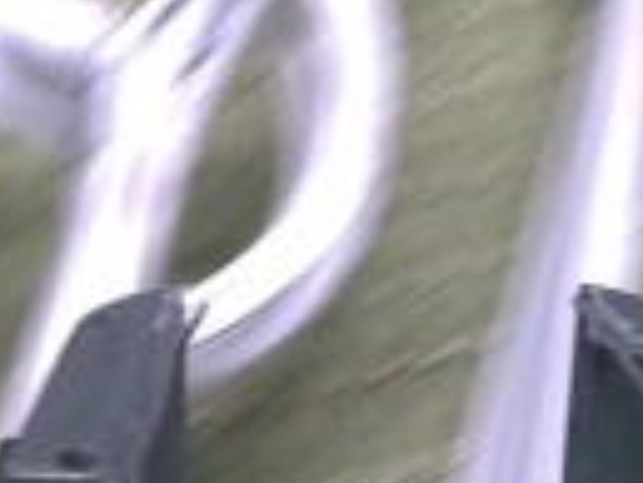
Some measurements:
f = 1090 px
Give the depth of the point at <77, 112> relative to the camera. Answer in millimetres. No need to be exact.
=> 222 millimeters.
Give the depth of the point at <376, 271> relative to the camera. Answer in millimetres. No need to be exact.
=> 266 millimeters.
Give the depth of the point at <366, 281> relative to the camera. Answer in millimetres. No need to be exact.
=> 265 millimeters.
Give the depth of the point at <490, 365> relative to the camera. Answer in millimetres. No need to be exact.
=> 248 millimeters.
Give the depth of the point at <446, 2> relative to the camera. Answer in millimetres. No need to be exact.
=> 311 millimeters.
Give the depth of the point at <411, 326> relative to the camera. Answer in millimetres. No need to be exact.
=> 256 millimeters.
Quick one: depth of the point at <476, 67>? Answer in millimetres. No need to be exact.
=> 297 millimeters.
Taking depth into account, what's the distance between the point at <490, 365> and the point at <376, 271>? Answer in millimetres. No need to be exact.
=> 38 millimeters.
